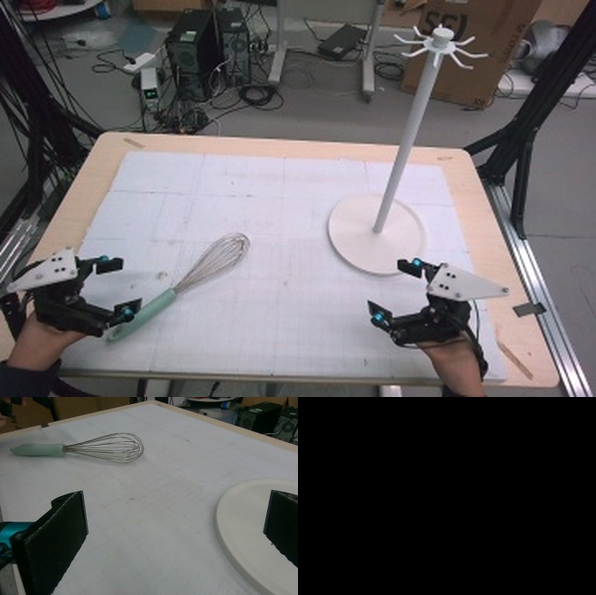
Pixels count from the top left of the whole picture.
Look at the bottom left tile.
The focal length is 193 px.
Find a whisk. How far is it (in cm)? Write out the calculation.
Location: (104, 447)
Opposite edges: (11, 447), (143, 447)
Span in the image = 143 - 11 = 132 px
Real span: about 28.1 cm
Distance from the camera = focal length * real span / span in the image = 193 * 28.1 / 132 = 41.1 cm
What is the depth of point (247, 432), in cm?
48.0
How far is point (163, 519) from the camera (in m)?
0.256
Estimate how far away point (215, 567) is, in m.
0.201
